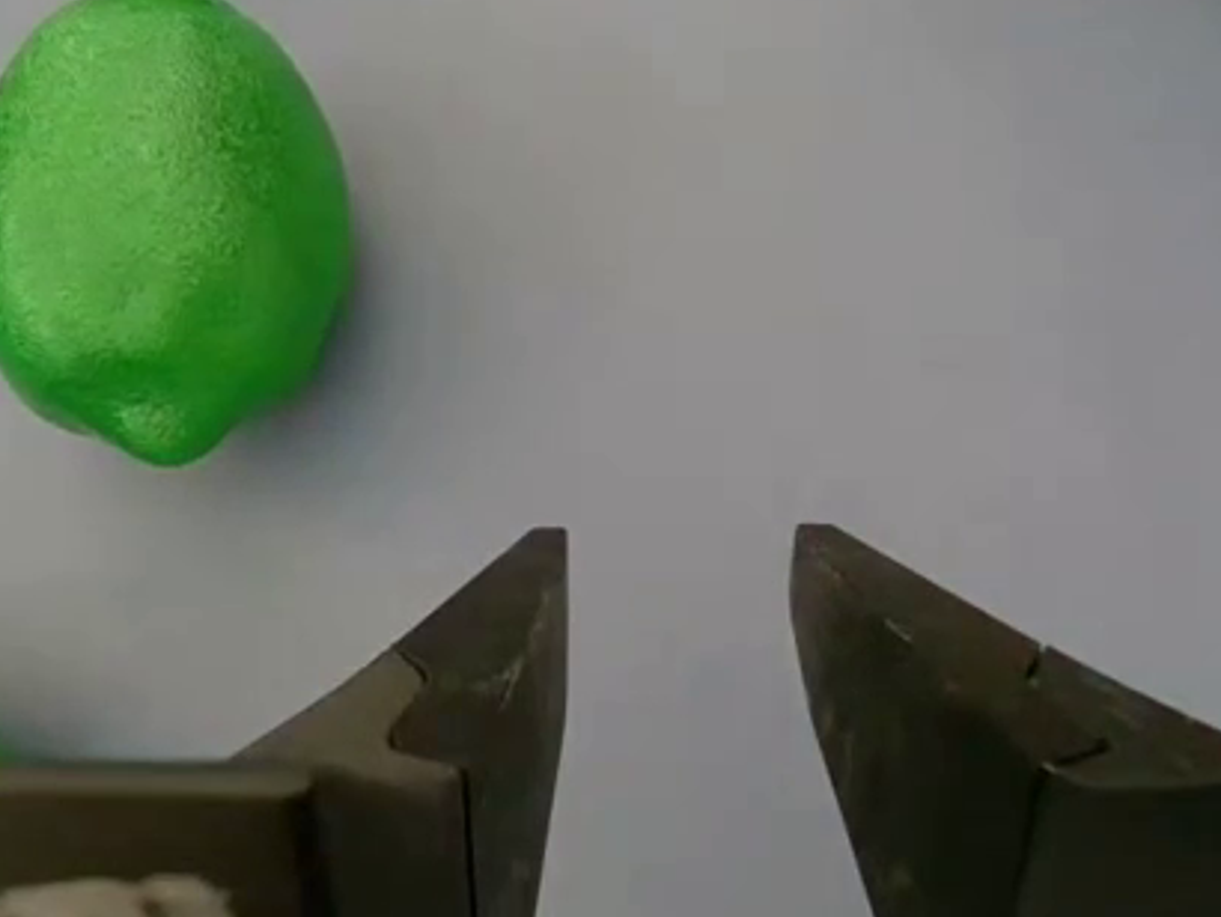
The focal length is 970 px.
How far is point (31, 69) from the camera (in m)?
0.158
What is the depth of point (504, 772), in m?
0.068
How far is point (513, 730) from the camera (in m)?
0.069
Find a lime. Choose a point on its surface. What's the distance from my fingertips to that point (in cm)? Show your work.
Where the fingertips would meet: at (676, 561), depth ≈ 10.9 cm
Lime: at (159, 209), depth ≈ 15.3 cm
Ahead = object depth - fingertip depth = 15.3 - 10.9 = 4.4 cm
Right of the fingertips ≈ -7.8 cm
Down from the fingertips ≈ -4.9 cm
Distance = √(ahead² + right² + down²) = √(4.4² + (-7.8)² + (-4.9)²) = 10.2 cm
